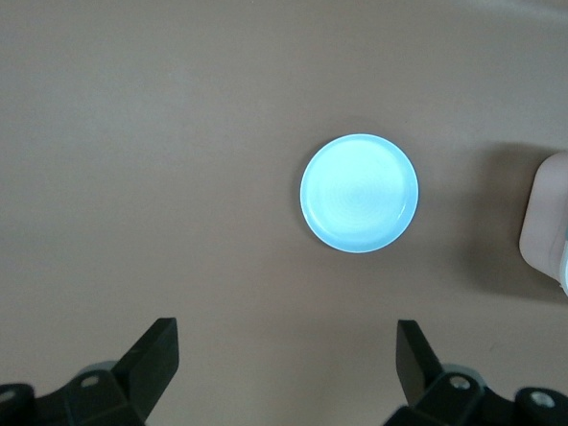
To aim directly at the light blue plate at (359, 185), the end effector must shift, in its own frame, up.
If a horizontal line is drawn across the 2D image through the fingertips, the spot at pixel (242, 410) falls below it.
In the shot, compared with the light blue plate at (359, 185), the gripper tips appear lower.
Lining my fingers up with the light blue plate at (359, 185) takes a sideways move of 88 mm to the right.
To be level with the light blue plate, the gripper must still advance 434 mm.
